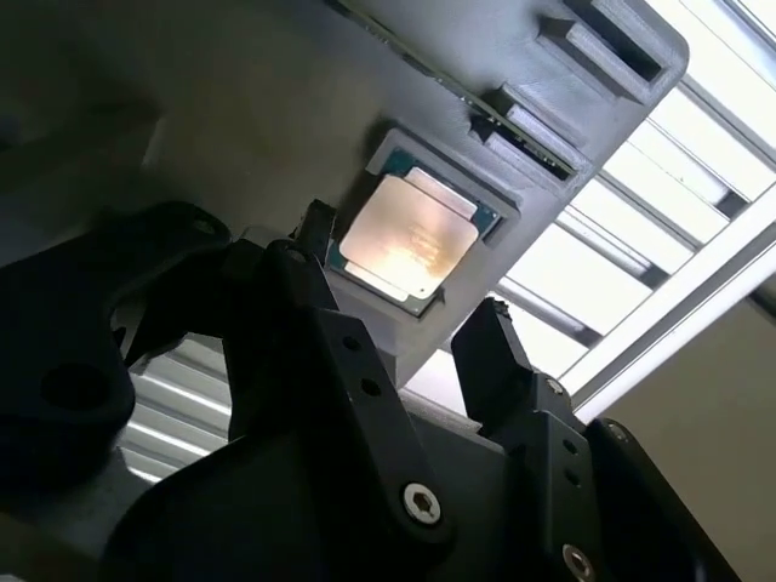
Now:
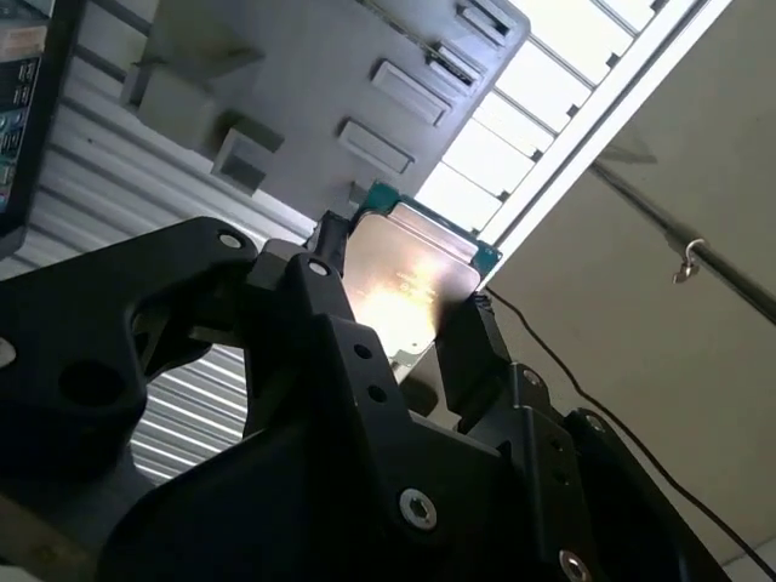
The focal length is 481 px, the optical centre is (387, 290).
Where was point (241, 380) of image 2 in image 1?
hidden
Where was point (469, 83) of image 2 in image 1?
[565, 175]
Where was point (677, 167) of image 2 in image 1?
hidden
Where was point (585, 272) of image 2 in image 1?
hidden
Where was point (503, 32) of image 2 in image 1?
[646, 73]
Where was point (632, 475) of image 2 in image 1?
on the gripper
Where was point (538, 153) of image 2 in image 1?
[662, 274]
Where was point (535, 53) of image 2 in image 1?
[682, 109]
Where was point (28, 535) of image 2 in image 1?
on the gripper
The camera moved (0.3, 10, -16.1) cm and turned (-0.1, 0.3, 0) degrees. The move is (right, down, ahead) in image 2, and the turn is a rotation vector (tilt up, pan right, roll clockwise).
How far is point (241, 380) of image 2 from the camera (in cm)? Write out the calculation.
Same point in image 1: hidden, so can't triangulate
Depth: about 49.9 cm
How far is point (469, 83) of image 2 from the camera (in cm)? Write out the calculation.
Same point in image 1: (565, 175)
Lens distortion: small
With the camera's turn undone = (565, 175) rotated by (0.1, -0.3, 0) degrees = (562, 174)
Parallax in x = 562 - 469 = 93 px
Pixels from centre = 562 - 387 = 175 px
Depth = (focal length * move right - pixels from centre * move ahead) / parallax = (481 * 0.3 - 175 * (-16.1)) / 93 = (144.3 - (-2817.5)) / 93 = 2961.8 / 93 = 31.8 cm
